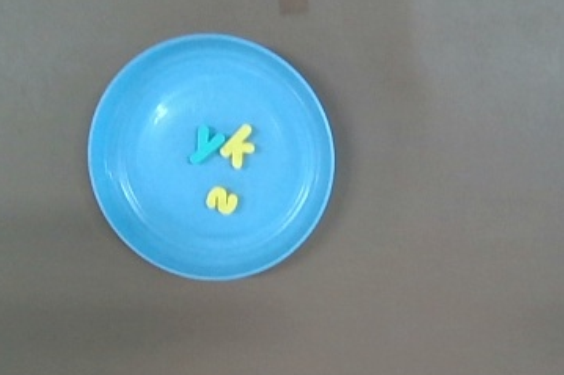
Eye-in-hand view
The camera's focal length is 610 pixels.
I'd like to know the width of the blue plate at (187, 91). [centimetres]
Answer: 19.6 cm
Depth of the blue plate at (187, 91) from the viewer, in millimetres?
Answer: 496 mm
